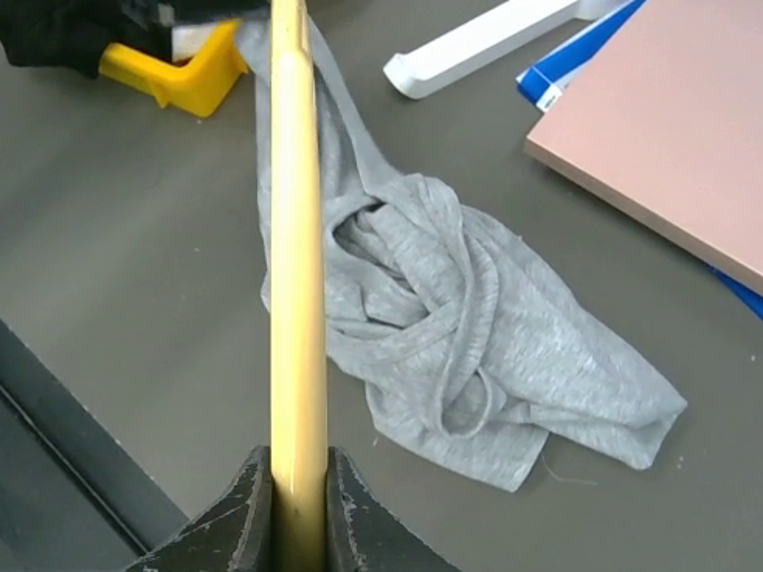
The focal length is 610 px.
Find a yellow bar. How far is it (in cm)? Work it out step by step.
Location: (296, 309)
Edges: (272, 372), (325, 371)
Size in the image = sqrt((325 - 272)^2 + (372 - 371)^2) = 53 px
Real size ≈ 1.1 cm
Distance = focal length * real size / size in the image = 610 * 1.1 / 53 = 12.7 cm
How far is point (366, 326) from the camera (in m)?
0.37
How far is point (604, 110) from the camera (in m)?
0.41
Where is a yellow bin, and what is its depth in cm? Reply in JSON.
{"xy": [193, 86], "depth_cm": 45.4}
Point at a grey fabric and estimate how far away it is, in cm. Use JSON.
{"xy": [479, 357], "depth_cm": 34.6}
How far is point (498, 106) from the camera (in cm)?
47.0
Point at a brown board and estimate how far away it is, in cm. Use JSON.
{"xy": [686, 124], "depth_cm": 40.5}
